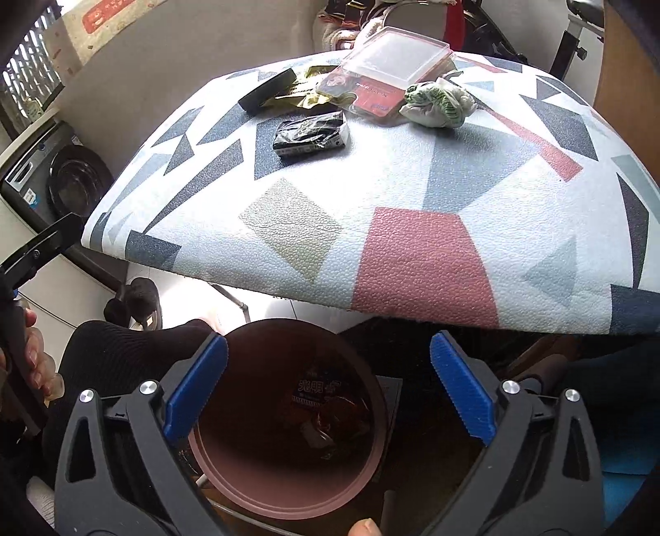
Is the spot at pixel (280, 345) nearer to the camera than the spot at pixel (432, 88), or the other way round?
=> The spot at pixel (432, 88) is in front.
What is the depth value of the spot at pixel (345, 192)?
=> The spot at pixel (345, 192) sits about 6.9 inches away.
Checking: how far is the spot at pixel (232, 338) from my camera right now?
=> Roughly 12.1 inches.
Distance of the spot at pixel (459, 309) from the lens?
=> Depth: 4.9 inches.
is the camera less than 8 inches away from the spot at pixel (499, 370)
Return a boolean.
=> false
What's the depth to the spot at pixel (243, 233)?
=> It's 7.0 inches away.
